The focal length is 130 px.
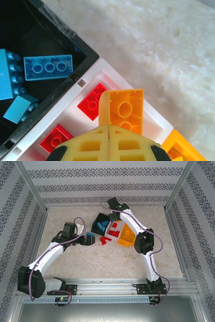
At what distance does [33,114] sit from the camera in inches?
5.02

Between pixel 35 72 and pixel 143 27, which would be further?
pixel 143 27

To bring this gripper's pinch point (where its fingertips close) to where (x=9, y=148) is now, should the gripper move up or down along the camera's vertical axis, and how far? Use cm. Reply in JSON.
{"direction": "down", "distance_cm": 2.7}

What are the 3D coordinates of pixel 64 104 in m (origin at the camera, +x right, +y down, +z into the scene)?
(-0.044, 0.023, 0.133)

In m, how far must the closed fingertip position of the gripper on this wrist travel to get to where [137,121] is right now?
0.032

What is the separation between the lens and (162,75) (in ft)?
0.792

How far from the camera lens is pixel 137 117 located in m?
0.112

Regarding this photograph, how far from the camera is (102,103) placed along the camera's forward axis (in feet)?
0.343

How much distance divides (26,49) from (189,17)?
0.981 feet

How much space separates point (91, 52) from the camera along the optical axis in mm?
142

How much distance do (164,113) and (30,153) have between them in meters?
0.224

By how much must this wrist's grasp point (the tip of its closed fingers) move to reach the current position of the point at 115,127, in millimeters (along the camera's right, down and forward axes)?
(5, -6, -8)

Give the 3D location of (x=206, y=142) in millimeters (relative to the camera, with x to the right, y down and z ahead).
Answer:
(192, 118, 254)

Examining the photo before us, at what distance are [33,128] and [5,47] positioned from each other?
0.134 metres

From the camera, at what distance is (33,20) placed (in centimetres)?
18.7

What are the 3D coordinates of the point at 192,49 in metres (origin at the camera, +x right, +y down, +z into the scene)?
(0.165, -0.063, 0.255)

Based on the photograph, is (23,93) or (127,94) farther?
(23,93)

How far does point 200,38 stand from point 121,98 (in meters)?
0.249

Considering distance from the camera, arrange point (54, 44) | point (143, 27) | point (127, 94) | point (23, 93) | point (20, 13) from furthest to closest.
point (143, 27) > point (54, 44) > point (23, 93) > point (20, 13) > point (127, 94)

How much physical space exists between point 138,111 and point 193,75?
0.202 m

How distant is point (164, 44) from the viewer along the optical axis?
0.245 metres

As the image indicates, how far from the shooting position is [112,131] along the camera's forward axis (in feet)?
0.259

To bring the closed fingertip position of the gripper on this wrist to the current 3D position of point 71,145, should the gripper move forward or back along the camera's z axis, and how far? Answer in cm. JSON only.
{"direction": "back", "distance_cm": 2.9}

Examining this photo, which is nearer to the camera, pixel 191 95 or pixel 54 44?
pixel 54 44

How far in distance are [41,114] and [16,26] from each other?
12.8cm

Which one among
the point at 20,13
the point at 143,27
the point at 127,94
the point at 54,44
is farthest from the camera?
the point at 143,27

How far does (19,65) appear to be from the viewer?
18.2cm
